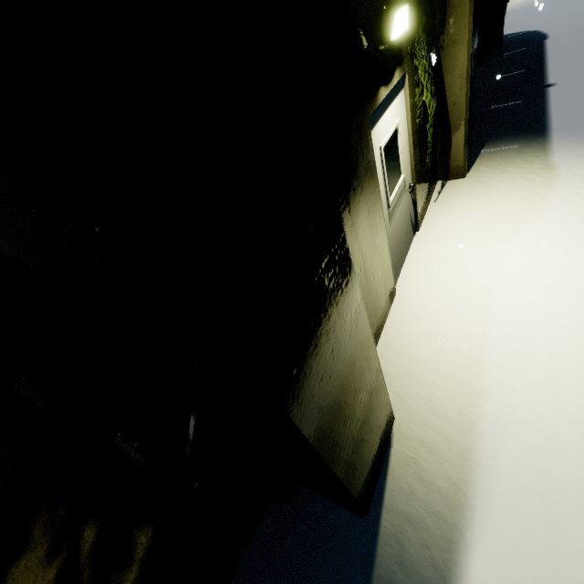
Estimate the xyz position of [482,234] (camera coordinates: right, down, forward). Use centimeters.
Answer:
(296, -89, 455)

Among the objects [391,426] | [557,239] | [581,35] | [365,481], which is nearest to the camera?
[365,481]

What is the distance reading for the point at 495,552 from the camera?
2184mm

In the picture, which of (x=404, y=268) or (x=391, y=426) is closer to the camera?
(x=391, y=426)

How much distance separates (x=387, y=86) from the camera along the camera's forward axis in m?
3.09

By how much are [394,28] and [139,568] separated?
19.0 feet

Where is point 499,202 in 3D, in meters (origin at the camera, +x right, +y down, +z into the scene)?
(3.51, -1.52, 4.94)

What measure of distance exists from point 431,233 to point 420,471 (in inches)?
146

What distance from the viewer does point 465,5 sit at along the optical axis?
4.15m

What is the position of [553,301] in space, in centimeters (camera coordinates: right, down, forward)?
(304, 11, 339)

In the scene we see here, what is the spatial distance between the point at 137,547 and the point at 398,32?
578 centimetres

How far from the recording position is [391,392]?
10.8 feet

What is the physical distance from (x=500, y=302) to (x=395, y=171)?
6.98ft

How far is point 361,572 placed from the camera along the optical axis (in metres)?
2.36

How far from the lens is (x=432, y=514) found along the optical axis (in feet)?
8.07

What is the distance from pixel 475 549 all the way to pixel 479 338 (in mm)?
1996

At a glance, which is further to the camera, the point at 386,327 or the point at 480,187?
the point at 480,187

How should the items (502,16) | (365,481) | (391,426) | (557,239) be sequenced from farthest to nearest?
1. (502,16)
2. (557,239)
3. (391,426)
4. (365,481)

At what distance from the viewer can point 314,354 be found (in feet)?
4.69

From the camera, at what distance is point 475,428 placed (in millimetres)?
2779

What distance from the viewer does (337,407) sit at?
1.74 metres

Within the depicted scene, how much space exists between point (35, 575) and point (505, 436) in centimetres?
522

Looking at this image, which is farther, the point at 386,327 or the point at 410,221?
the point at 410,221
